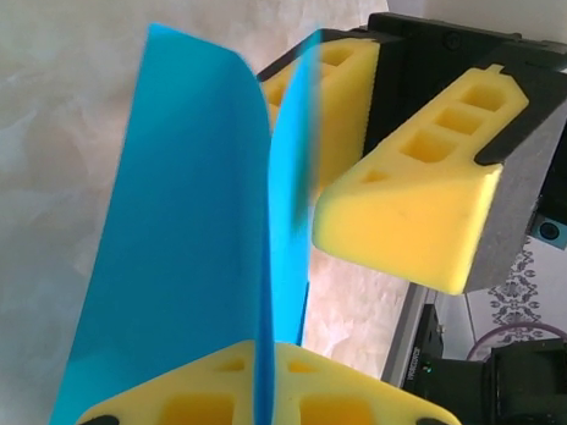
* **the point at (219, 210) range from camera:** 112 millimeters
* **the point at (364, 296) range from camera:** 402 millimeters
* **the point at (425, 341) range from camera:** 517 millimeters
* **the point at (237, 231) range from camera:** 111 millimeters
* **the point at (39, 320) range from camera:** 148 millimeters
